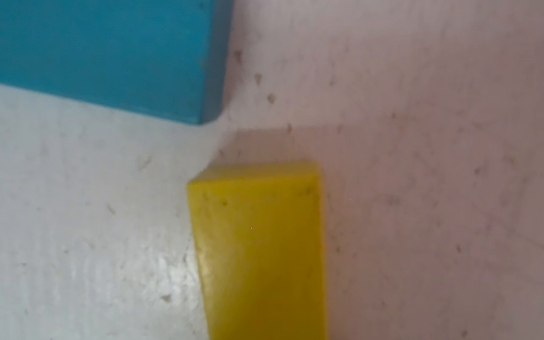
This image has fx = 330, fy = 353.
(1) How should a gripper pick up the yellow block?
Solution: Close the jaws gently on two opposite sides and lift it straight up.
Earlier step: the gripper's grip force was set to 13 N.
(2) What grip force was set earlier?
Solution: 13 N
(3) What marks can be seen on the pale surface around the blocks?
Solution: It has small dark specks scattered over it.
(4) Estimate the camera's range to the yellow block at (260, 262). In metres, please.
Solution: 0.071 metres.
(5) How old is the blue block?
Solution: I can't tell its age from a photo.
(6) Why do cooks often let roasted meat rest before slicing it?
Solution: Resting helps the meat keep more of its juices when it is cut.
